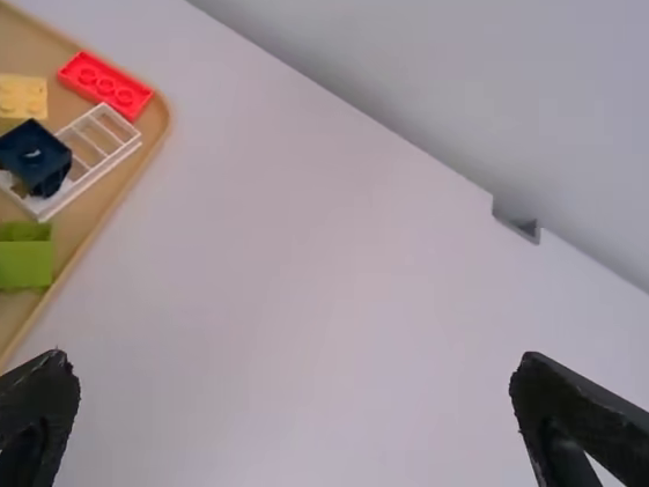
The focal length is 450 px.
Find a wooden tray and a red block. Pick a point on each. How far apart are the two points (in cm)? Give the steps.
Wooden tray: at (8, 42), depth ≈ 34.4 cm
Red block: at (93, 79), depth ≈ 34.9 cm
Offset across the image ≈ 6.9 cm
Depth offset = 34.9 − 34.4 = 0.5 cm
Distance = √(offset across the image² + depth offset²) = √(6.9² + 0.5²) = 6.9 cm
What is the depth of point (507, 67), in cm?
40.8
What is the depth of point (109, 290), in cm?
29.5
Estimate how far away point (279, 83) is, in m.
0.441
